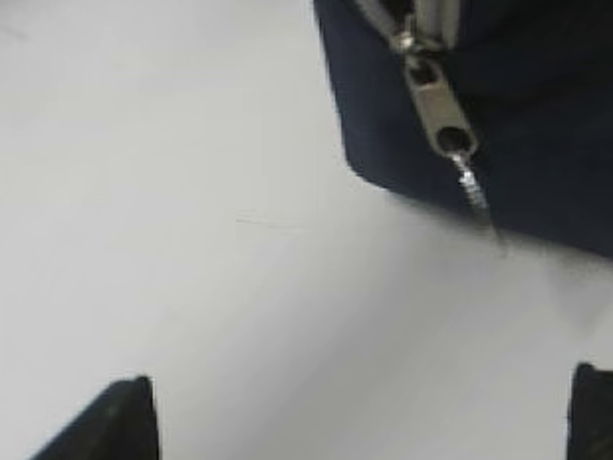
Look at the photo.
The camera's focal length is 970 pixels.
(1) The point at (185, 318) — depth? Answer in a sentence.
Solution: Measured from the camera, the point at (185, 318) is 30.2 centimeters away.
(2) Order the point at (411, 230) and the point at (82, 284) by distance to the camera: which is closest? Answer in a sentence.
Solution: Of the point at (411, 230) and the point at (82, 284), the lower depth value goes to the point at (411, 230).
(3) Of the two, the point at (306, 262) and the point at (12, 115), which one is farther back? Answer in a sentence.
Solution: Comparing the point at (306, 262) with the point at (12, 115), the object at greater depth is the point at (12, 115).
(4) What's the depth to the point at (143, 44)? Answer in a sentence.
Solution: From the look of it, the point at (143, 44) is 42.1 centimeters from the camera.
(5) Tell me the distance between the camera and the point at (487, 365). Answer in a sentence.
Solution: The distance from the camera to the point at (487, 365) is 24.5 centimeters.
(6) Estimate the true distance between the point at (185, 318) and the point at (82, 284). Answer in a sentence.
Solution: The segment joining the point at (185, 318) and the point at (82, 284) has a length of 5.1 centimeters.
